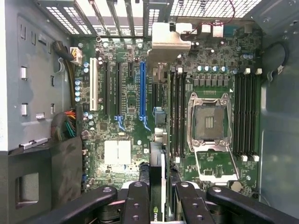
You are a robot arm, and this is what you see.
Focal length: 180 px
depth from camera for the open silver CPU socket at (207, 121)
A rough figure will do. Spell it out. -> thirty-two centimetres
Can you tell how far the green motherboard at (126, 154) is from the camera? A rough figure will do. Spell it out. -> thirty-one centimetres
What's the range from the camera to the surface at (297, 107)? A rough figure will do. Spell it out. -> twenty-five centimetres
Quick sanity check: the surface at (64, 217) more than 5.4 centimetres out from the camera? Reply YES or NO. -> YES
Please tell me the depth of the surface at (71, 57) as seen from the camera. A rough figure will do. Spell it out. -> twenty-six centimetres
